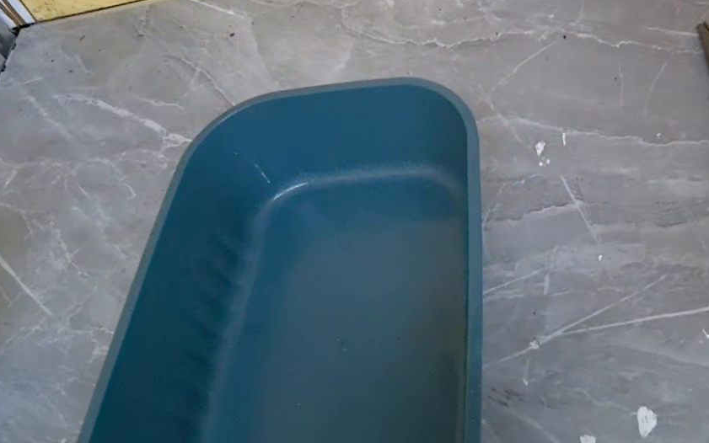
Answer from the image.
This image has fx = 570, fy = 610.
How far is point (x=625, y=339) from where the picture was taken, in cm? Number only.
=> 26.3
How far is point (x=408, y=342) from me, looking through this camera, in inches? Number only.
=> 11.8
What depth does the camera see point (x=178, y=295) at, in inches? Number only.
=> 12.4
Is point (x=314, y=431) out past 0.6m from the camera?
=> No
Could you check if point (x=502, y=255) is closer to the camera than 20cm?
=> No
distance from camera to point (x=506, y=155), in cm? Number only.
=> 34.9
